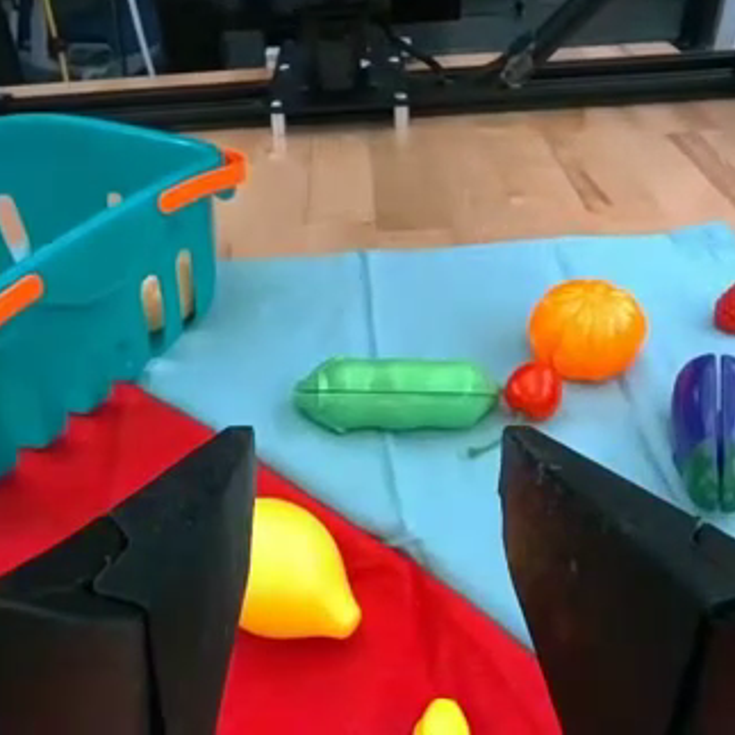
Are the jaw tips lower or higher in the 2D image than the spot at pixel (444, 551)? higher
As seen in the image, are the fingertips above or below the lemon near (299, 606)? above
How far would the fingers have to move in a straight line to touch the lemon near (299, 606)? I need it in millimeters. approximately 142 mm
